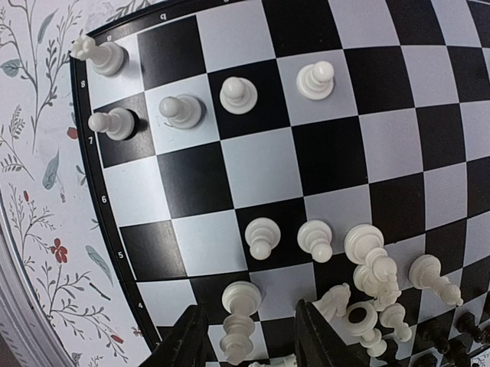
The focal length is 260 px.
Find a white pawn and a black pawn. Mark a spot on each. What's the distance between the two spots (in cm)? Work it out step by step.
White pawn: at (239, 95), depth ~ 10.0 cm
Black pawn: at (431, 332), depth ~ 11.4 cm
Offset in the image plane ~ 17.3 cm
Depth offset = 11.4 - 10.0 = 1.4 cm
Distance = sqrt(offset in the image plane**2 + depth offset**2) = sqrt(17.3**2 + 1.4**2) = 17.4 cm
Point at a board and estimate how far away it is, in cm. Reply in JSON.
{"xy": [390, 153], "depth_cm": 10.8}
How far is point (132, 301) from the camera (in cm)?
13.2
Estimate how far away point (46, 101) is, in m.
0.134
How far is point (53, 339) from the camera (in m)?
0.169
